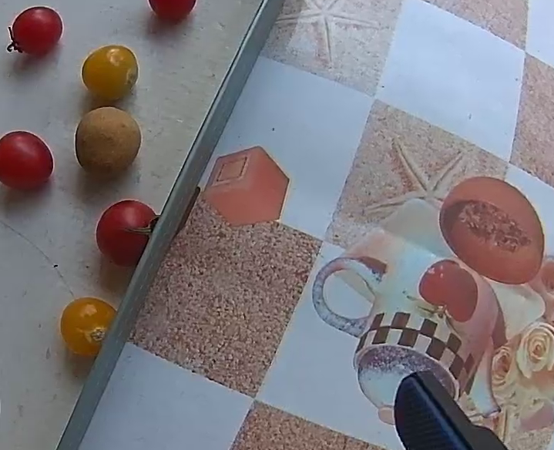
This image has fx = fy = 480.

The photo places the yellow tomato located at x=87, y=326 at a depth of 145 mm.
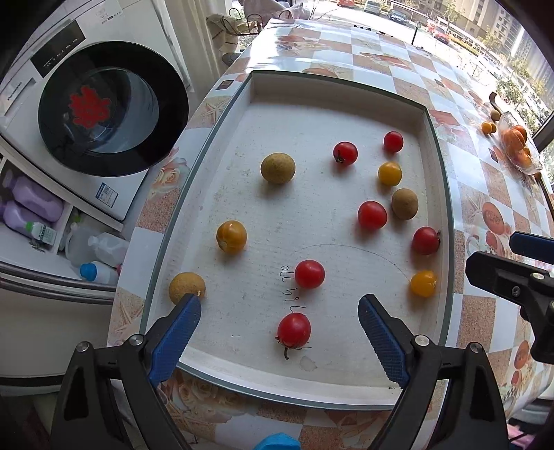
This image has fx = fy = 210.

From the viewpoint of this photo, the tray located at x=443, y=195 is 141 mm away.
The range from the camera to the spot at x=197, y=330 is 145 mm.
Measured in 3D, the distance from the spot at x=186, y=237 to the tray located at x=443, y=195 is 220 mm.
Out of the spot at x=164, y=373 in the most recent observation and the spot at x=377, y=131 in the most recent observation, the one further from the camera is the spot at x=377, y=131 in the most recent observation.
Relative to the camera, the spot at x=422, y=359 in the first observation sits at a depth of 172 mm.
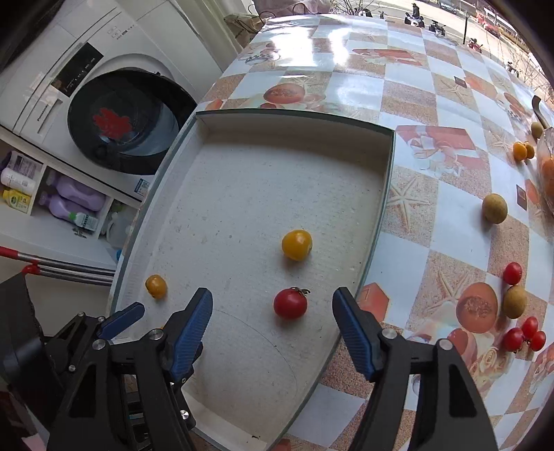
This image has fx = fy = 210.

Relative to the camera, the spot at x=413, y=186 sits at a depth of 146 mm.
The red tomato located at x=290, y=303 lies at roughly 135 mm from the camera.
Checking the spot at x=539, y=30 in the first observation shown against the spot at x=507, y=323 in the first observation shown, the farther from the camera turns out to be the spot at x=539, y=30 in the first observation shown.
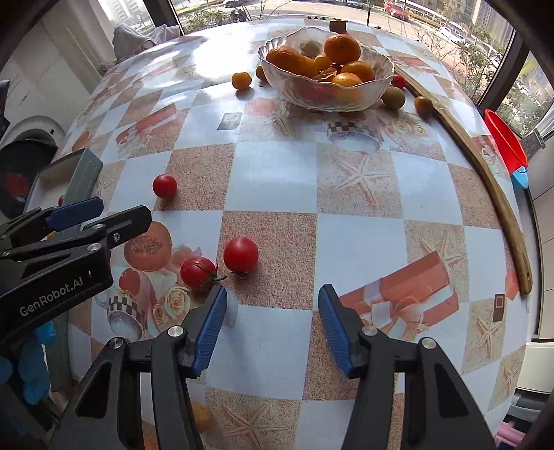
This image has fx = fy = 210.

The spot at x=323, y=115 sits 168 mm from the camera.
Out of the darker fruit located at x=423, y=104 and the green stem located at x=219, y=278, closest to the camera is the green stem.
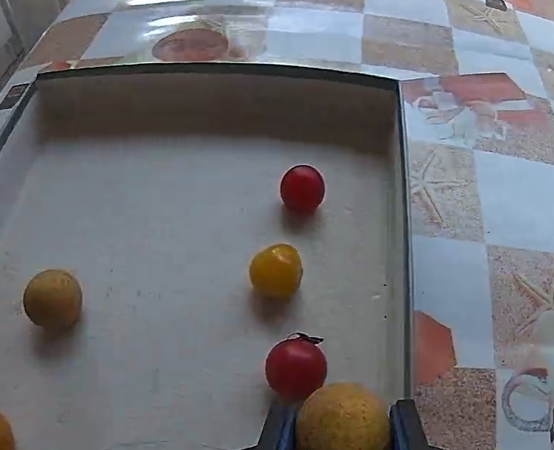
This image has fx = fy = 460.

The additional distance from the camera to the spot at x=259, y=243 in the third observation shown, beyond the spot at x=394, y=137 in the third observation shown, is 49 mm.
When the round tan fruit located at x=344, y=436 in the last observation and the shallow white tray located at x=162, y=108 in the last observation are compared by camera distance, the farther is the shallow white tray.
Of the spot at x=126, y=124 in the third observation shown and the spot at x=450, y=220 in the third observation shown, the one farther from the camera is the spot at x=126, y=124 in the third observation shown.
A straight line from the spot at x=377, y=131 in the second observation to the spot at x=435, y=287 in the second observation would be 168 mm long.
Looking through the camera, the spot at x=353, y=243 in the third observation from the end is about 151 mm away.
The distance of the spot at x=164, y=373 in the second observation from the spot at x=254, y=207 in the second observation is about 137 mm.
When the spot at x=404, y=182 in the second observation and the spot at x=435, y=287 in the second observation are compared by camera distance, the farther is the spot at x=404, y=182 in the second observation.
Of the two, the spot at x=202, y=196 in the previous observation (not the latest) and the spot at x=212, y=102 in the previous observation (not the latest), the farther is the spot at x=212, y=102 in the previous observation (not the latest).
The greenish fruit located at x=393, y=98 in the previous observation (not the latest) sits 150 mm from the camera.
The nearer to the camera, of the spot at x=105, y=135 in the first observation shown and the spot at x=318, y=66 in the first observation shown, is the spot at x=105, y=135 in the first observation shown.
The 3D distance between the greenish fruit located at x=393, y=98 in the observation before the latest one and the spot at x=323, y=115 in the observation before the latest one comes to 80 mm.
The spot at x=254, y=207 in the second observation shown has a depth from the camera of 172 mm.
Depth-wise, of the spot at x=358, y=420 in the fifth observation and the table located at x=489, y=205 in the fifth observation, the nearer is the spot at x=358, y=420 in the fifth observation.
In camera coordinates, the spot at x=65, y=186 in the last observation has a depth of 233 mm.
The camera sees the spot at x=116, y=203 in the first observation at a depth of 158 mm.
